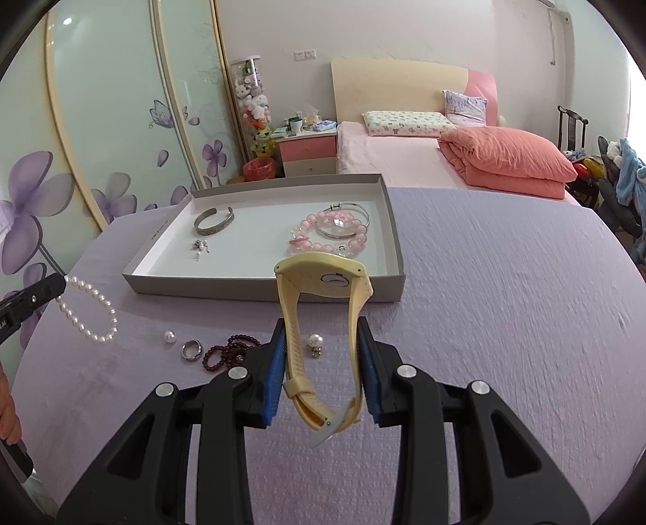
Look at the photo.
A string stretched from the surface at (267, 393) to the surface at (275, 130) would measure 2142 mm.
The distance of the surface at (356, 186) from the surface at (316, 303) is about 206 mm.
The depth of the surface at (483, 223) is 289 mm.
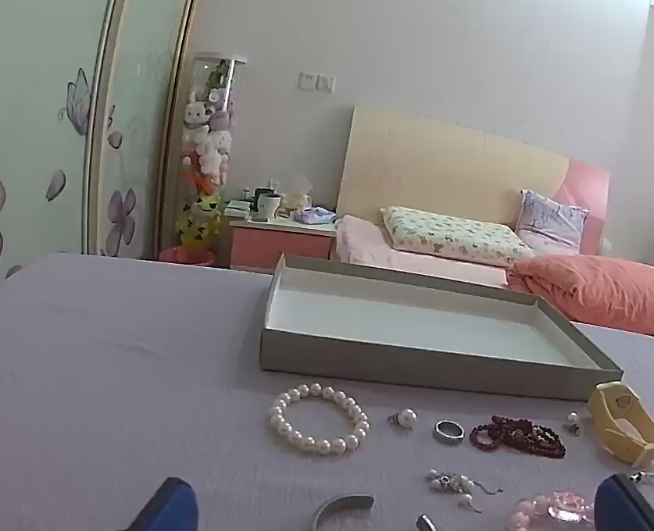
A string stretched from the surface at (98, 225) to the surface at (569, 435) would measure 1571 mm.
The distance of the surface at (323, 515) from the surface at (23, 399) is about 225 mm.
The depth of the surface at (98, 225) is 1522 mm.
